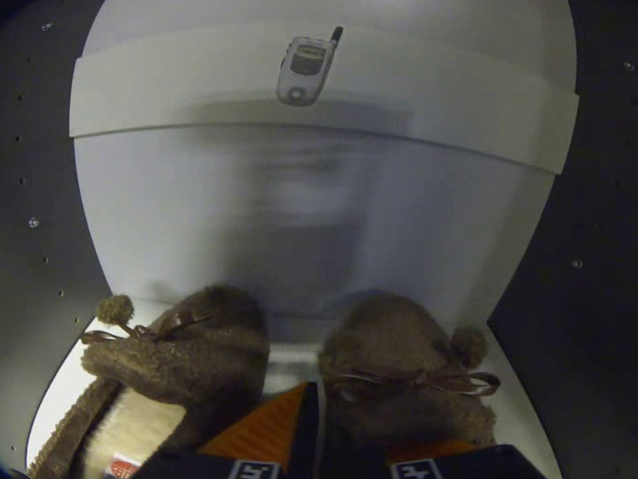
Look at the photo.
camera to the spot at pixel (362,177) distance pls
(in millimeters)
Roughly 163 mm.
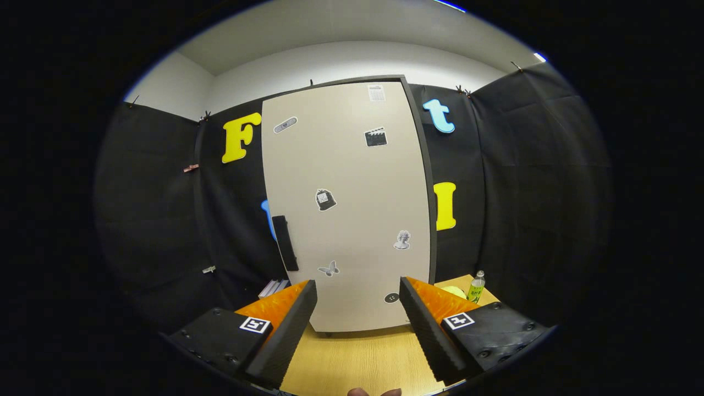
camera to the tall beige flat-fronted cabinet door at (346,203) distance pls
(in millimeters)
Roughly 359 mm.
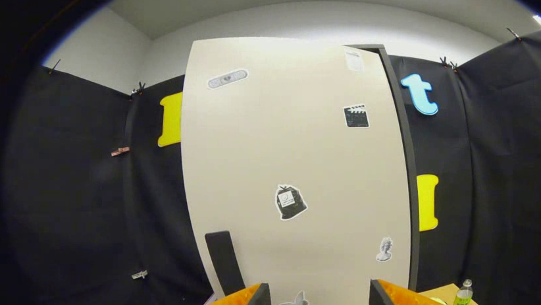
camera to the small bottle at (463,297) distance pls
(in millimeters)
Roughly 280 mm.
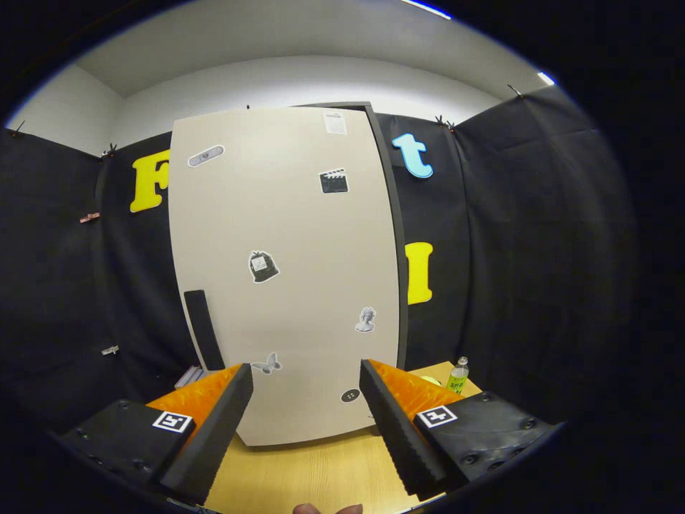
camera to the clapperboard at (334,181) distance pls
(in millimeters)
Roughly 343 mm.
